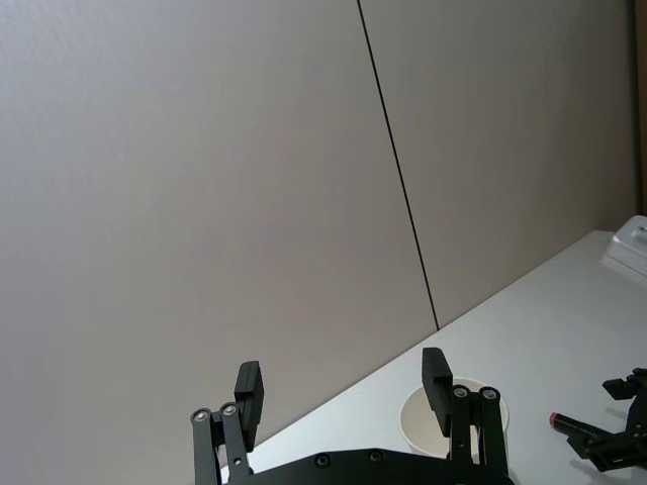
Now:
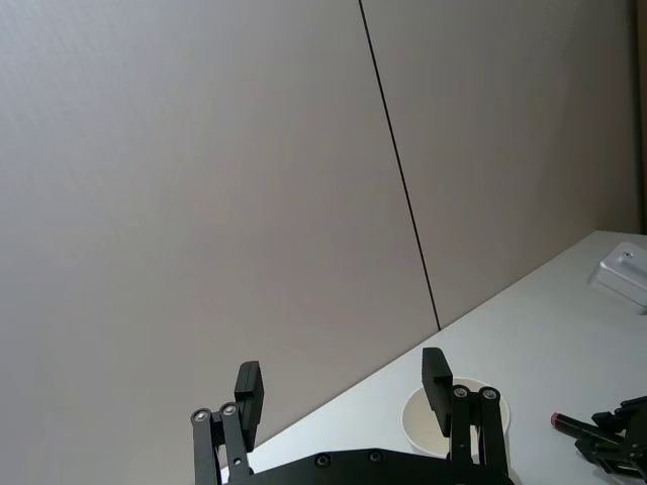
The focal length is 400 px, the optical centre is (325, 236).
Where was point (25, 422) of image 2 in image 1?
[23, 423]
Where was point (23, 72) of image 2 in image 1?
[20, 71]
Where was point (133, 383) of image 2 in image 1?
[132, 383]
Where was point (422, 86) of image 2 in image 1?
[420, 85]
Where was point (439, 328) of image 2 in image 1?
[437, 328]
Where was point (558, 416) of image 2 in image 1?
[557, 416]
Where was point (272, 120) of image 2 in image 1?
[270, 120]
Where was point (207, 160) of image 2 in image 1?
[205, 159]
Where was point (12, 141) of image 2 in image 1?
[9, 141]
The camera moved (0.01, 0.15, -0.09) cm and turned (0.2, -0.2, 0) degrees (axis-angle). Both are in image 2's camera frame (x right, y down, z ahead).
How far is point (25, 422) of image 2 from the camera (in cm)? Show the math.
In image 1: (23, 423)
Lens distortion: small
Corrected for the turn = (23, 423) rotated by (-0.2, 0.2, 0) degrees = (25, 424)
Shift in y = 424 − 422 = 2 px, too small to triangulate
Depth ≈ 38.3 cm
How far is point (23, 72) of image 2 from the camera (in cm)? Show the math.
In image 1: (20, 71)
Lens distortion: small
Corrected for the turn = (20, 71) rotated by (-0.2, 0.2, 0) degrees = (23, 73)
Shift in y = 73 − 72 = 1 px, too small to triangulate
Depth ≈ 35.5 cm
